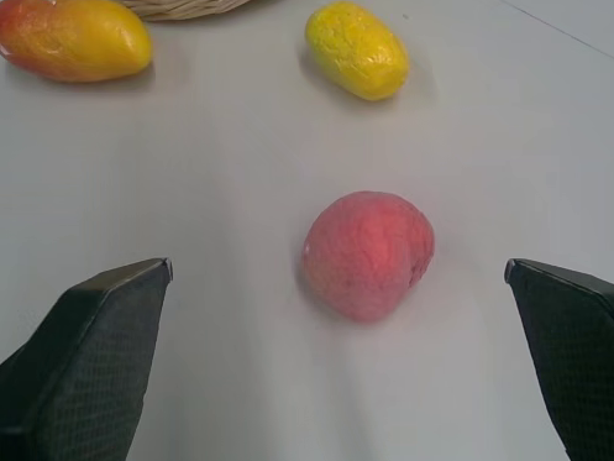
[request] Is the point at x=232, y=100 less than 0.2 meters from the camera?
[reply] Nope.
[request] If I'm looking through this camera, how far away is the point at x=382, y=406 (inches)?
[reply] Maybe 8.7 inches.
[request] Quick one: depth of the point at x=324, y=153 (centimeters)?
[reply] Around 29.7 centimeters.
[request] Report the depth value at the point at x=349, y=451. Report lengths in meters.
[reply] Somewhere near 0.213 meters.
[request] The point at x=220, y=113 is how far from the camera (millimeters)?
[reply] About 320 millimeters.
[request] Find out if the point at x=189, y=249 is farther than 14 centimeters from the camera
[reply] Yep.
